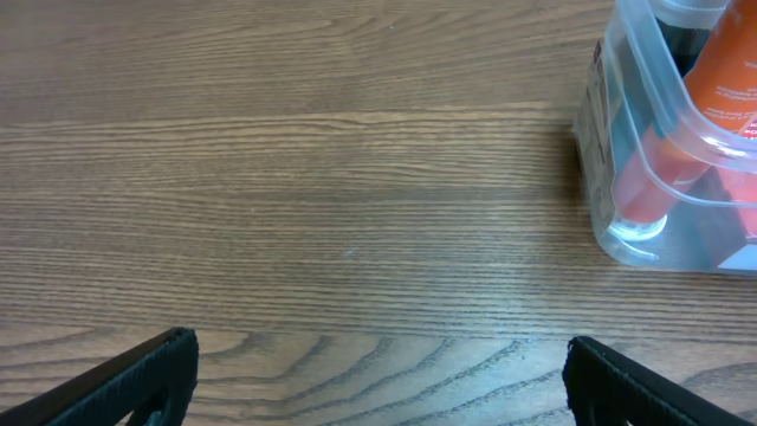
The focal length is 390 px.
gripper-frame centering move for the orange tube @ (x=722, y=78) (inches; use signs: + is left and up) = [-5, 2]
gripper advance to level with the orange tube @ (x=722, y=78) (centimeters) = 6
